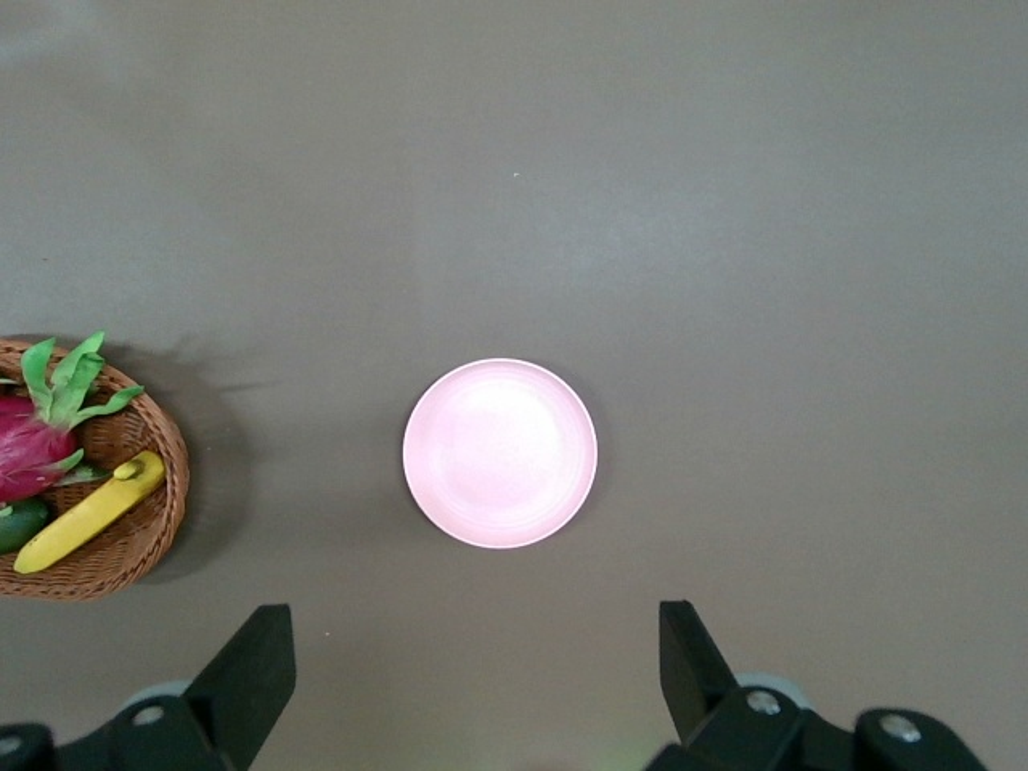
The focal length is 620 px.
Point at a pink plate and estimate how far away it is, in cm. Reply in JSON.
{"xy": [501, 437], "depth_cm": 64.7}
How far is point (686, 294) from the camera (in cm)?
64.5
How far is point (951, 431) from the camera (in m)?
0.667
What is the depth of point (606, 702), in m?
0.692
